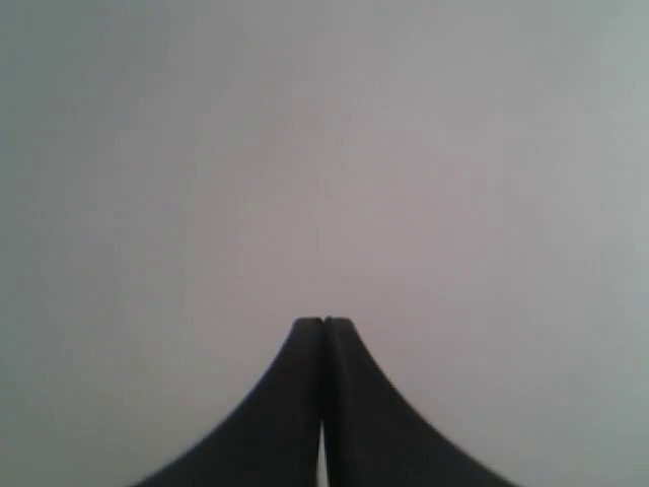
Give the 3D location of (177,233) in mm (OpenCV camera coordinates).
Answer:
(-122, 11, 422)

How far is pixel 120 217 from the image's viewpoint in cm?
42.2

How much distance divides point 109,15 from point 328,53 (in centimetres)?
18.1

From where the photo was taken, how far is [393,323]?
0.42 metres

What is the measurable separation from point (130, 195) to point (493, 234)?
305 millimetres

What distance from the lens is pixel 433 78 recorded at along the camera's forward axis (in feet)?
1.35

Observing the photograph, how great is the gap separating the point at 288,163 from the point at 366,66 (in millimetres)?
102

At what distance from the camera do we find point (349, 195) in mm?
417

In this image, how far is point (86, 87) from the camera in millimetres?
414

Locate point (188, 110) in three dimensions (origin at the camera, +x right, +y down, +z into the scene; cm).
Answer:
(-11.1, -9.1, 41.3)

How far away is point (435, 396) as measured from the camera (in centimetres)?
42.5

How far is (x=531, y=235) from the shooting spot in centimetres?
41.8

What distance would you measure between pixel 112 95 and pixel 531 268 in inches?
14.80

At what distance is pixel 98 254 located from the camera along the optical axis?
425 mm

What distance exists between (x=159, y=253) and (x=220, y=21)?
19.8 cm

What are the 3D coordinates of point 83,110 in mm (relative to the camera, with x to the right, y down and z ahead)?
(-197, -91, 415)

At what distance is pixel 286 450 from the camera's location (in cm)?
6.6

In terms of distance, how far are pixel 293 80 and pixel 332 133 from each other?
0.175ft
